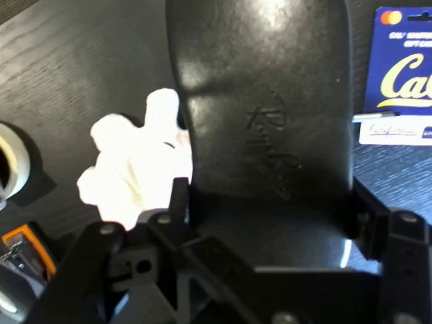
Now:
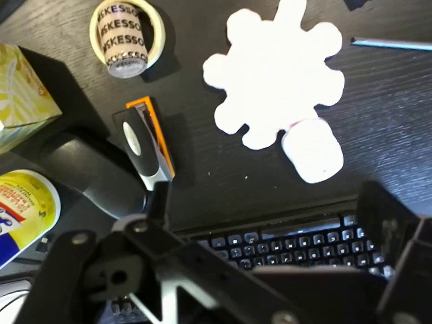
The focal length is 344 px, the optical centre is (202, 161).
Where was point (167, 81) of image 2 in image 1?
[45, 202]
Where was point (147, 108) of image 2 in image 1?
[27, 238]
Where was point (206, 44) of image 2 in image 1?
[79, 155]
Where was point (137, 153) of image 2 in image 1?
[12, 310]
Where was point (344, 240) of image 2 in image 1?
out of view
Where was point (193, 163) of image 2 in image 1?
hidden
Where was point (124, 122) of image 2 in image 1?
out of view
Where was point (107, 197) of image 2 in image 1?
out of view
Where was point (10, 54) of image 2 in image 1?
out of view
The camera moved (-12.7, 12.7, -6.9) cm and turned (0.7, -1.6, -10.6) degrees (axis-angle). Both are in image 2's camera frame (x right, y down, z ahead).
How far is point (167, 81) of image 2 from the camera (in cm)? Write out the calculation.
In image 1: (45, 202)
Lens distortion: small
With the camera's turn undone = (45, 202) rotated by (-0.7, 1.6, 10.6) degrees = (51, 177)
Disparity in x = 51 - 167 = -116 px
Pixels from centre = 51 - 202 = -151 px
Depth = (focal length · move right - pixels from centre · move ahead) / disparity = (344 · (-12.7) - (-151) · (-6.9)) / (-116) = (-4368.8 - 1041.9) / (-116) = -5410.7 / (-116) = 46.6 cm
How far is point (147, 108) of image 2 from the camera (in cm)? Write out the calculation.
In image 1: (27, 238)
Lens distortion: small
With the camera's turn undone = (27, 238) rotated by (-0.7, 1.6, 10.6) degrees = (27, 209)
Disparity in x = 27 - 147 = -120 px
Pixels from centre = 27 - 202 = -175 px
Depth = (focal length · move right - pixels from centre · move ahead) / disparity = (344 · (-12.7) - (-175) · (-6.9)) / (-120) = (-4368.8 - 1207.5) / (-120) = -5576.3 / (-120) = 46.5 cm
